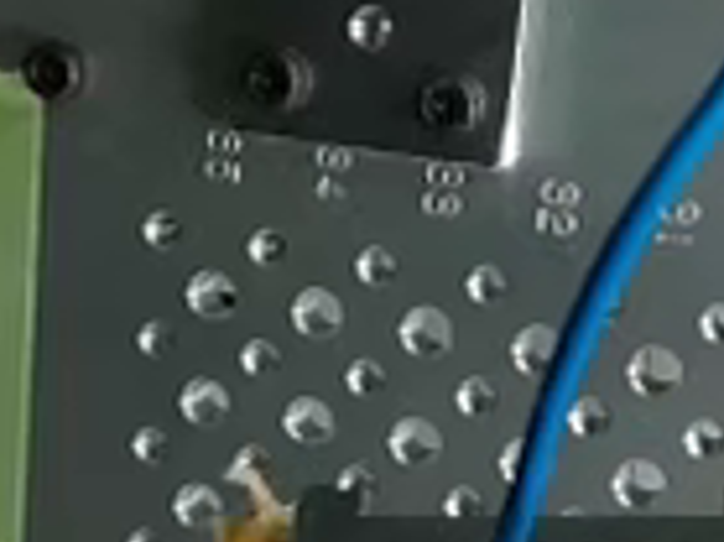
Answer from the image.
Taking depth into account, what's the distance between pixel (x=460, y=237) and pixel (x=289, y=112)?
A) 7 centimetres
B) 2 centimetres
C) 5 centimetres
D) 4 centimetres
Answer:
D
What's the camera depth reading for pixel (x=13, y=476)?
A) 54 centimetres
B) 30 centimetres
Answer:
B
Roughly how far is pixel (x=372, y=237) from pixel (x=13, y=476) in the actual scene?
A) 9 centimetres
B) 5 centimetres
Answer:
A
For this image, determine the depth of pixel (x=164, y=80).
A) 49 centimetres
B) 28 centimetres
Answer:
B
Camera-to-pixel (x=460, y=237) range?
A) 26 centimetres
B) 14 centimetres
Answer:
A
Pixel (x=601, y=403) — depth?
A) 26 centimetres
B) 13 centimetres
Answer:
A
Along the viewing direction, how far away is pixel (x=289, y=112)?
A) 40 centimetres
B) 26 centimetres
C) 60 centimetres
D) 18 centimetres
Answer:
B
